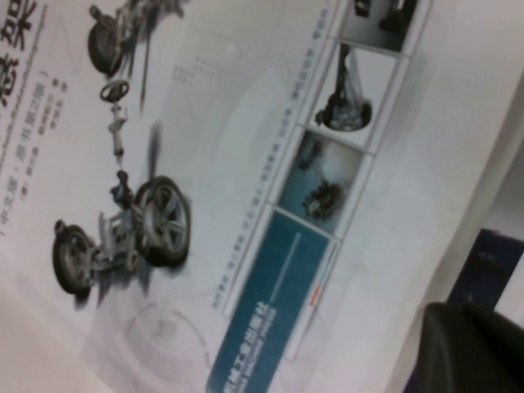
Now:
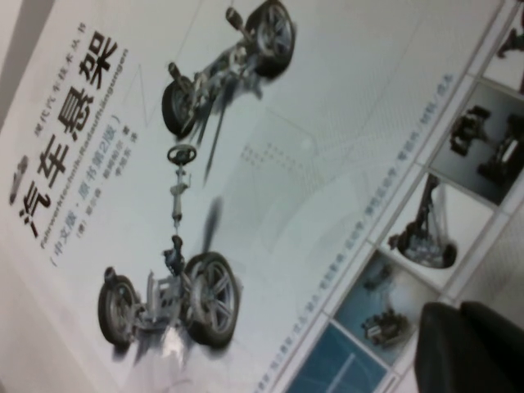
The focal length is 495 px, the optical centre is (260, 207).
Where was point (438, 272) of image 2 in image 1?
[359, 132]
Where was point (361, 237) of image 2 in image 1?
[291, 122]
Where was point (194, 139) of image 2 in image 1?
[124, 73]
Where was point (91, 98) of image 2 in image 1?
[16, 61]
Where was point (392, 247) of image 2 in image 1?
[319, 123]
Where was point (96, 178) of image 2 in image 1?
[31, 137]
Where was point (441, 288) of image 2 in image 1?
[363, 147]
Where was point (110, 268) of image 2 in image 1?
[60, 221]
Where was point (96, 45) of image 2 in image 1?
[14, 8]
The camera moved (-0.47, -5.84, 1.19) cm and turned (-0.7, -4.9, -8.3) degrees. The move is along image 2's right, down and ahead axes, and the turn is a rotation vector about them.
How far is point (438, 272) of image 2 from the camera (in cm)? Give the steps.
In image 1: (359, 132)
Lens distortion: small
With the camera's turn undone = (359, 132) rotated by (0.7, 4.9, 8.3) degrees = (415, 143)
Shift in y = 143 - 272 = -129 px
Pixels from centre = 143 - 207 = -64 px
Depth = (focal length * move down - pixels from centre * move ahead) / shift = (495 * (-5.84) - (-64) * 1.19) / (-129) = (-2890.8 - (-76.16)) / (-129) = -2814.64 / (-129) = 21.8 cm
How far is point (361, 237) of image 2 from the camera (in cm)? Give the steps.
In image 1: (291, 122)
Lens distortion: small
With the camera's turn undone = (291, 122) rotated by (0.7, 4.9, 8.3) degrees = (346, 123)
Shift in y = 123 - 237 = -114 px
Pixels from centre = 123 - 207 = -84 px
Depth = (focal length * move down - pixels from centre * move ahead) / shift = (495 * (-5.84) - (-84) * 1.19) / (-114) = (-2890.8 - (-99.96)) / (-114) = -2790.84 / (-114) = 24.5 cm
